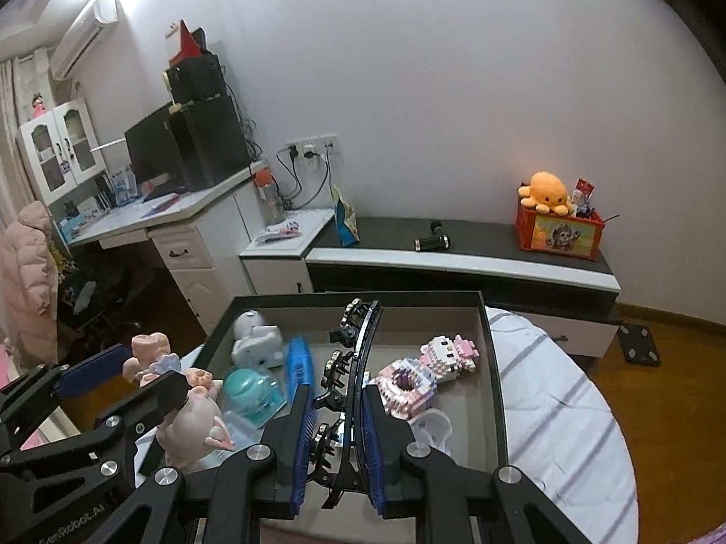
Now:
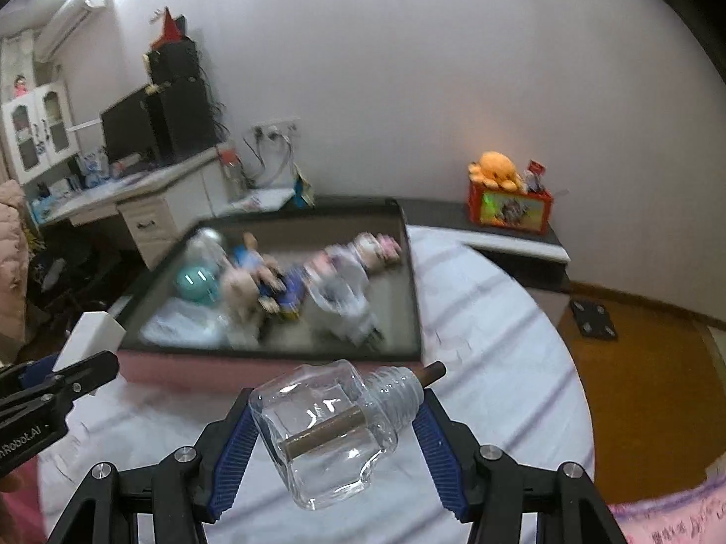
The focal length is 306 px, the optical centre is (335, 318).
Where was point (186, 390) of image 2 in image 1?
hidden
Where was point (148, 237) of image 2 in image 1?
[181, 265]
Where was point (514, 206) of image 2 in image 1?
[565, 231]
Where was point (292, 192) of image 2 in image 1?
[332, 214]
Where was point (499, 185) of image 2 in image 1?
[551, 209]
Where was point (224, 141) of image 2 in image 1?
[257, 160]
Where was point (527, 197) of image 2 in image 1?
[578, 222]
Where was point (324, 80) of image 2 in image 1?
[360, 93]
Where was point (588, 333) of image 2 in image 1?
[633, 360]
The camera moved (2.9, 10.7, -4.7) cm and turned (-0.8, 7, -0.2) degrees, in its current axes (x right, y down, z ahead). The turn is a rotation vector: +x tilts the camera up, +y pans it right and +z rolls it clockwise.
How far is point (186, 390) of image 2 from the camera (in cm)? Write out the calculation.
Match in image 1: hidden, so can't triangulate
Depth ≈ 24.0 cm
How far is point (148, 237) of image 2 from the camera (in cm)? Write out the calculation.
Match in image 1: (181, 265)
Lens distortion: too large to triangulate
Depth ≈ 109.3 cm
